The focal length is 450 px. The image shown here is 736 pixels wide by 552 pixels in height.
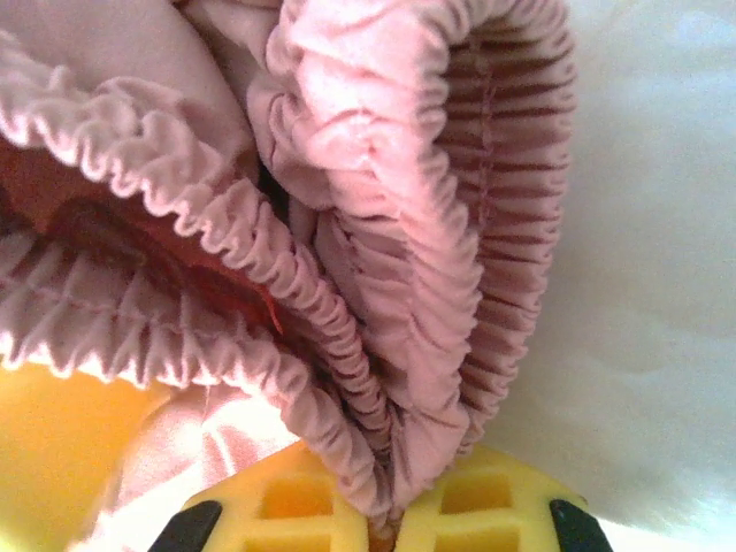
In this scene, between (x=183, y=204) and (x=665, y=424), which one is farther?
(x=665, y=424)

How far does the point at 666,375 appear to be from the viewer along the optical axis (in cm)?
6.8

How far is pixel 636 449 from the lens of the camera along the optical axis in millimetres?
74

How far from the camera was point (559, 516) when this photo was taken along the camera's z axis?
0.194ft

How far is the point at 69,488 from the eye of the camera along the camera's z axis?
0.080 meters

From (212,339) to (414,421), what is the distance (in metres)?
0.030

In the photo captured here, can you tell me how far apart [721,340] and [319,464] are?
0.062 metres

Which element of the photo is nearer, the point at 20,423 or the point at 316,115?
the point at 316,115

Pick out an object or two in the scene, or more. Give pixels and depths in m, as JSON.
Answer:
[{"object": "dusty pink shorts", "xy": [104, 69], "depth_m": 0.056}]

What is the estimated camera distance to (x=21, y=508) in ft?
0.242

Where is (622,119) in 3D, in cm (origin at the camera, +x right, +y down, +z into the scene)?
(3.5, -2.2, 6.1)

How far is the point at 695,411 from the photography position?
0.220 feet

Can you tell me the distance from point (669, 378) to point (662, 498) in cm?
2.3

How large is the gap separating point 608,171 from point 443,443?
0.045m

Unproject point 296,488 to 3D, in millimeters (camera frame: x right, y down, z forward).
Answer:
(-11, 33, 71)

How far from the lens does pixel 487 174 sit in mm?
60

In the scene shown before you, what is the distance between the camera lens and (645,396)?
0.071m
